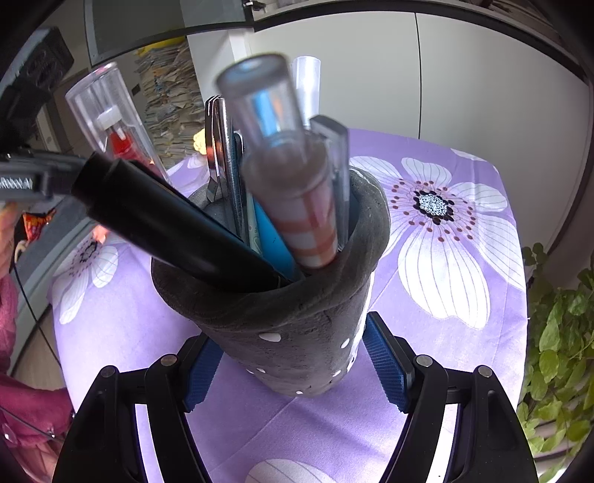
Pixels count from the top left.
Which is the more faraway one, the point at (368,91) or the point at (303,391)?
the point at (368,91)
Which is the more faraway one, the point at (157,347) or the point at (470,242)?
the point at (470,242)
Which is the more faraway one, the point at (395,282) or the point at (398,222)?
the point at (398,222)
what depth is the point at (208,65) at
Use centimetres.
~55.8cm
